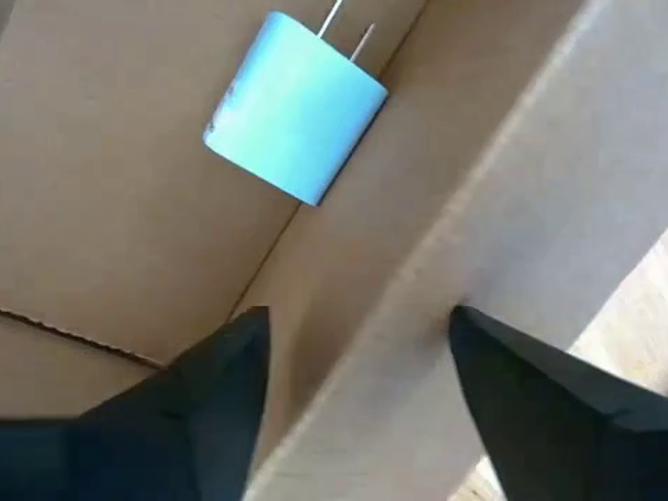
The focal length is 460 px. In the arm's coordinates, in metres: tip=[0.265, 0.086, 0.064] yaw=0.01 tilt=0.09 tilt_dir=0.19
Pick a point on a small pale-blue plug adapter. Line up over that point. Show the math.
Small pale-blue plug adapter: pixel (294, 124)
Spot straight below the gripper: (365, 326)
Gap right in the picture ≈ -0.016 m
Gap up in the picture ≈ 0.043 m
Picture right, in the arm's axes = (cos(yaw), sin(yaw)) = (cos(0.01), sin(0.01)) = (1.000, 0.010)
Picture up, in the arm's axes = (-sin(yaw), cos(yaw)) = (-0.010, 1.000)
Move = gap right × picture right + gap up × picture up = -0.016 × (1.000, 0.010) + 0.043 × (-0.010, 1.000) = (-0.016, 0.043) m
New position = tip + move = (0.265, 0.086) + (-0.016, 0.043) = (0.249, 0.129) m
Length of the move = √((-0.016)² + 0.043²) = 0.046 m
Lined up before moving (within 0.02 m)? 0.046 ≥ 0.02, so no
